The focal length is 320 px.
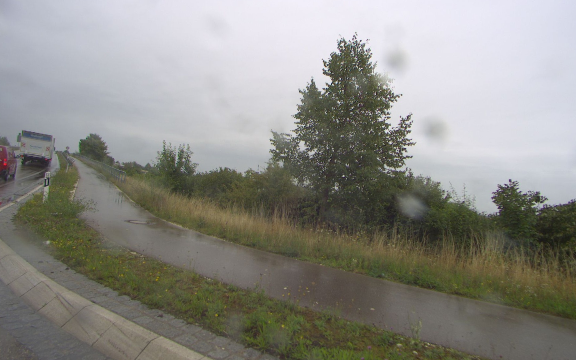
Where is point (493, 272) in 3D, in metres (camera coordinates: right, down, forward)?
(4.10, 1.78, 6.29)

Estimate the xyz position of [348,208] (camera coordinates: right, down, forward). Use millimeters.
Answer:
(2388, 1100, 12588)

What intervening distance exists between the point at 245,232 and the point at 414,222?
7.13 metres

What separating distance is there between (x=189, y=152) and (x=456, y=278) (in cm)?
2051

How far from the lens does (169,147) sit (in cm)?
2287

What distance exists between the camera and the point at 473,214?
37.1 feet

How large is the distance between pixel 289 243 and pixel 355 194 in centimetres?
279

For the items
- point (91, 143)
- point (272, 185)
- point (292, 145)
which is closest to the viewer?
point (292, 145)

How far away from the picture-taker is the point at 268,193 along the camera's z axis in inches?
624

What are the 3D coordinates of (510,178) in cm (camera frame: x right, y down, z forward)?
(723, -4, 1032)

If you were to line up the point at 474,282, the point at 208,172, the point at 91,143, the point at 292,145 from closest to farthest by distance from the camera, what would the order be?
the point at 474,282, the point at 292,145, the point at 208,172, the point at 91,143

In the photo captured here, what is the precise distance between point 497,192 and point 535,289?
637 centimetres

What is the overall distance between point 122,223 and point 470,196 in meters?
11.4

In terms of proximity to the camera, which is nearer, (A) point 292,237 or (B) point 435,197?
(A) point 292,237

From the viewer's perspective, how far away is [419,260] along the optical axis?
22.1 feet

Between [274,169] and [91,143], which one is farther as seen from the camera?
[91,143]

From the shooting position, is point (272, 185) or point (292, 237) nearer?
point (292, 237)

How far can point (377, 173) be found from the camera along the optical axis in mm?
10017

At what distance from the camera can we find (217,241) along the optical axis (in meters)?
8.08

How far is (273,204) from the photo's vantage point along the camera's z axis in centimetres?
1439

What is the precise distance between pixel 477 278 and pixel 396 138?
18.0ft

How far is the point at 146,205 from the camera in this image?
13495 mm

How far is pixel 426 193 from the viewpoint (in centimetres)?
1218
